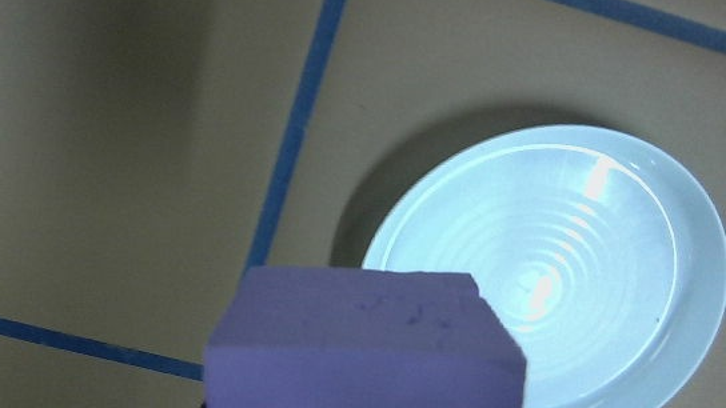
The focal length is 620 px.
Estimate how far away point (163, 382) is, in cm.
34.1
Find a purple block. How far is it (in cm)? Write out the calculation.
Location: (365, 391)
Opposite edges: (204, 385), (523, 385)
Span in pixels = 523 − 204 = 319 px
Physical span ≈ 6.2 cm
Depth = focal length × physical span / span in pixels = 620 × 6.2 / 319 = 12.1 cm
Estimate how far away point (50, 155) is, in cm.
30.2
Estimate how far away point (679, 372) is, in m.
0.322
